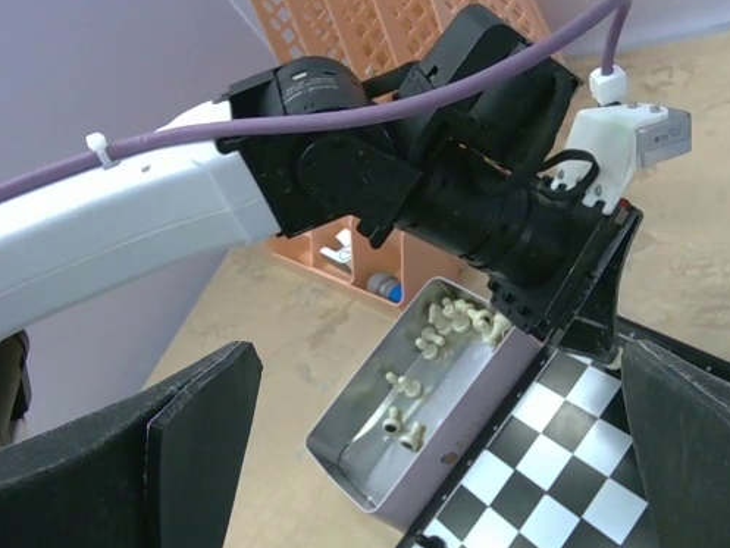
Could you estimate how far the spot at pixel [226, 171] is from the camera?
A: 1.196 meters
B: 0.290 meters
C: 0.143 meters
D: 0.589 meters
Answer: B
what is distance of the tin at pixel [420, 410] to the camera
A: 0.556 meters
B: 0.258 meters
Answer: A
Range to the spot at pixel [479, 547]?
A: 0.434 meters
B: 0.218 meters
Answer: A
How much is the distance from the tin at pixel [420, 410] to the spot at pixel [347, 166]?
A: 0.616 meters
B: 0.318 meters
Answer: B
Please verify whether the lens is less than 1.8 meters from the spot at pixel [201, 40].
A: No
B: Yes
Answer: B
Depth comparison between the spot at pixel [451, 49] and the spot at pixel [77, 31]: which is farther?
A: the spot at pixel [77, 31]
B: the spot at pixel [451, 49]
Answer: A
